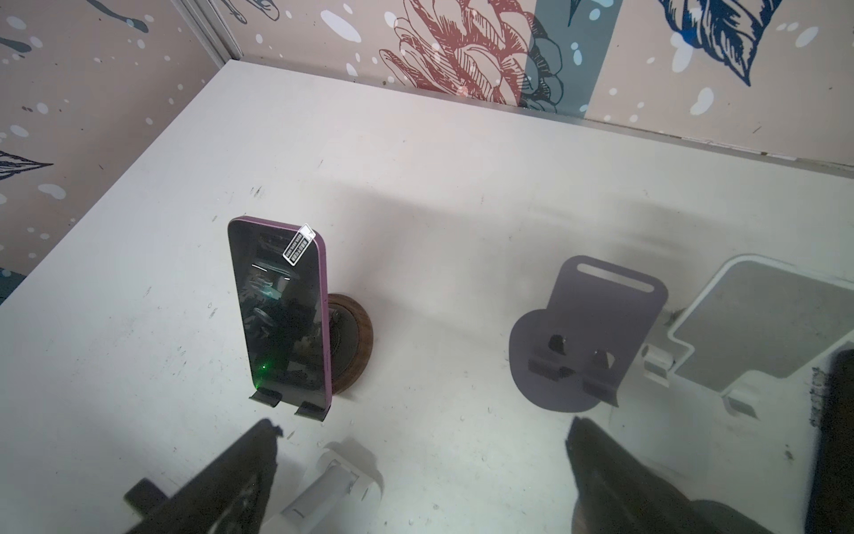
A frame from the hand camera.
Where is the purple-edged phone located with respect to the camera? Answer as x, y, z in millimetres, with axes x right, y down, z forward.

(-100, 14, 208)

